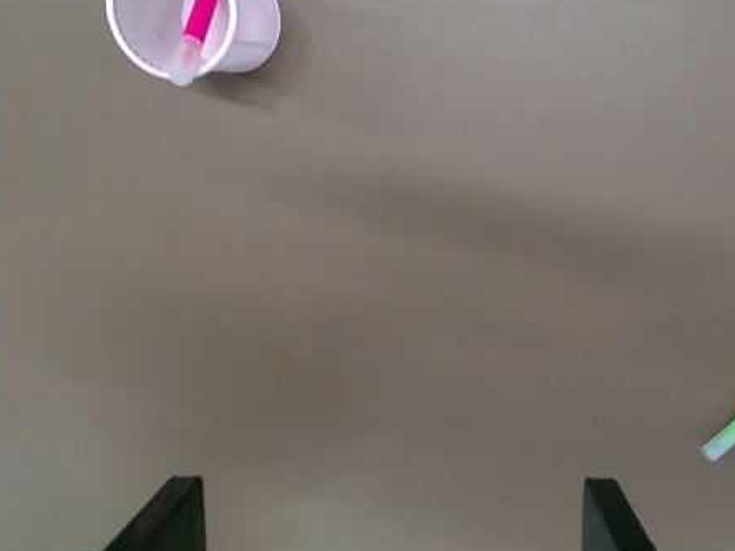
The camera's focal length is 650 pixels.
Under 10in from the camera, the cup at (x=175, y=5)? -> no
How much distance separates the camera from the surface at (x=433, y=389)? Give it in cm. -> 59.0cm
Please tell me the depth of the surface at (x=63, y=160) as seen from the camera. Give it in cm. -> 59.3cm
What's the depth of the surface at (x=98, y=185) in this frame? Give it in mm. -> 594mm
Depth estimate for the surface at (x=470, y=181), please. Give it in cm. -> 52.3cm
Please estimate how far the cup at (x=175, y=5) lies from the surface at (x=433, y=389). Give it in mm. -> 389mm
